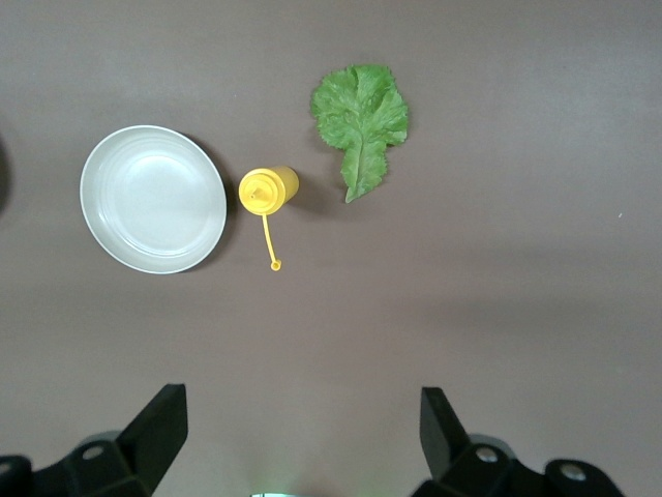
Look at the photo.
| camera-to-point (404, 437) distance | 62.2 cm |
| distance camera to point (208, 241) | 54.1 cm |
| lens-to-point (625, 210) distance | 52.3 cm |
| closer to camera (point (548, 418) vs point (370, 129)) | point (370, 129) |
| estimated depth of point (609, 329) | 56.3 cm |
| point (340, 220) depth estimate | 54.5 cm |
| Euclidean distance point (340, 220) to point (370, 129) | 12.4 cm |
